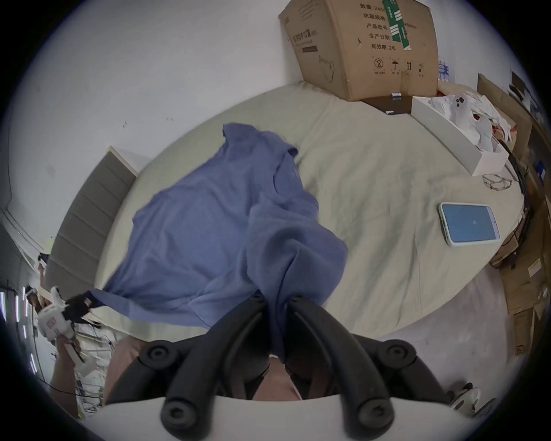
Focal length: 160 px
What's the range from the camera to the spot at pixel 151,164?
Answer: Roughly 0.915 meters from the viewpoint.
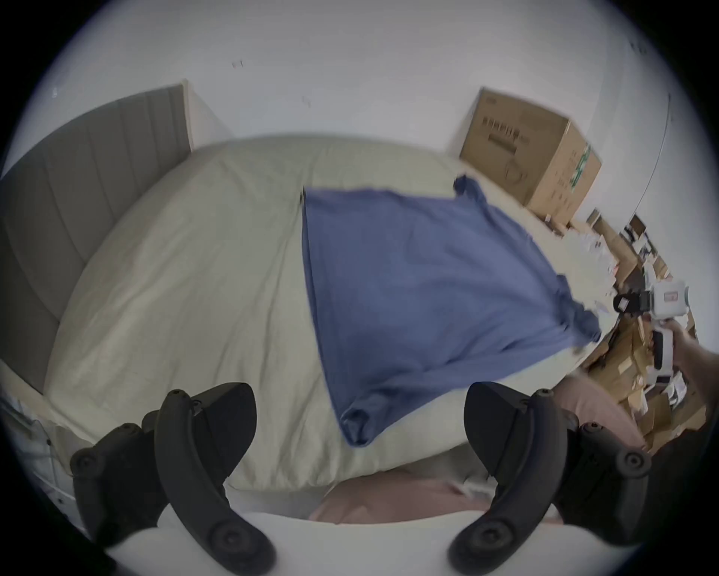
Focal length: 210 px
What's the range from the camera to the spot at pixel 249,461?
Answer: Roughly 0.127 meters from the viewpoint.
